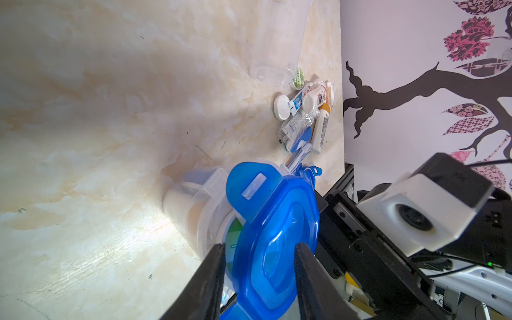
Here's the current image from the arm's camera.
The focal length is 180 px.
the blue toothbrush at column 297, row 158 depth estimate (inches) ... 15.3
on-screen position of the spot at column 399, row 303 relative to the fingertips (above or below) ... below
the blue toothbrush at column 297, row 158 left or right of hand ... right
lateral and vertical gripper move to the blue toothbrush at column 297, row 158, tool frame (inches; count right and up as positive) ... (3.4, -3.8)
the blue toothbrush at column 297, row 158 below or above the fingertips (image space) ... above
